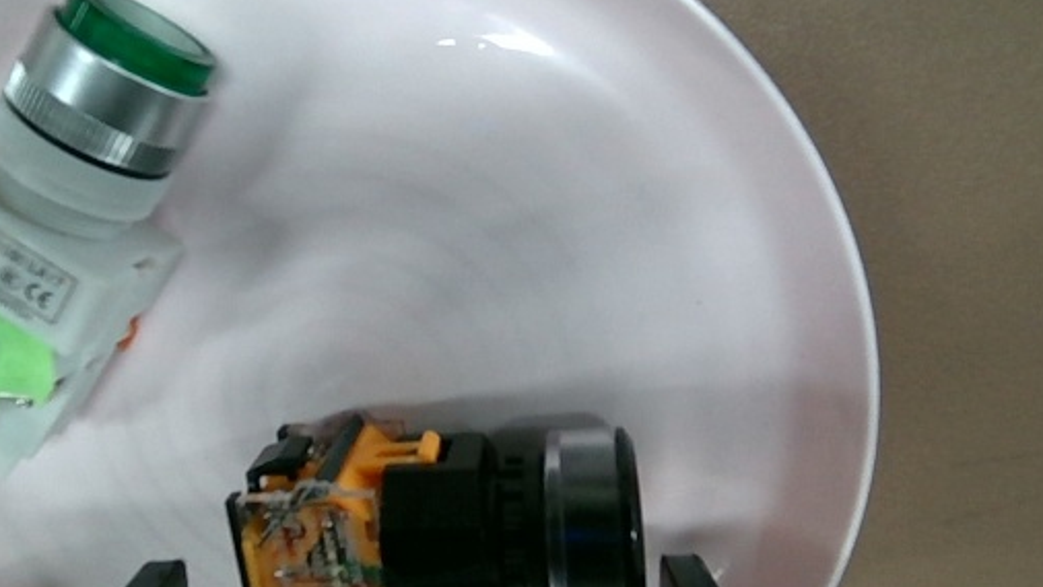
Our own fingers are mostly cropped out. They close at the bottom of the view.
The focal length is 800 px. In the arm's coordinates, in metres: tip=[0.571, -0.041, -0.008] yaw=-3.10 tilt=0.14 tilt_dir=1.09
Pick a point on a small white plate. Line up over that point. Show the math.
Small white plate: pixel (493, 186)
Where the gripper would land: (423, 571)
Offset right in the image: about 0.015 m
Offset up in the image: about 0.080 m
Image right, in the arm's axes = (cos(yaw), sin(yaw)) = (cos(-3.10), sin(-3.10)) = (-0.999, -0.042)
Image up, in the arm's axes = (-sin(yaw), cos(yaw)) = (0.042, -0.999)
Move = offset right * image right + offset up * image up = 0.015 * (-0.999, -0.042) + 0.080 * (0.042, -0.999) = (-0.012, -0.081) m
Goal = tip + move = (0.571, -0.041) + (-0.012, -0.081) = (0.559, -0.122) m
Distance to move = sqrt((-0.012)^2 + (-0.081)^2) = 0.082 m
Lined up before the move (within 0.02 m)? 0.082 >= 0.02, so no
